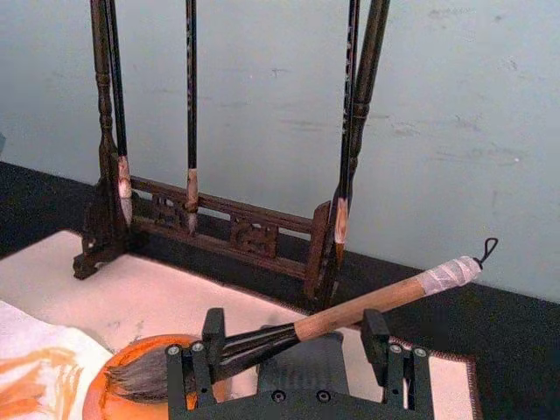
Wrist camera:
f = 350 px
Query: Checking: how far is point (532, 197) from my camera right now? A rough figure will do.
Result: Roughly 37 centimetres
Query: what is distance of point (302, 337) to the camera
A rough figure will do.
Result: Roughly 22 centimetres
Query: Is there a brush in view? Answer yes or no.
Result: Yes
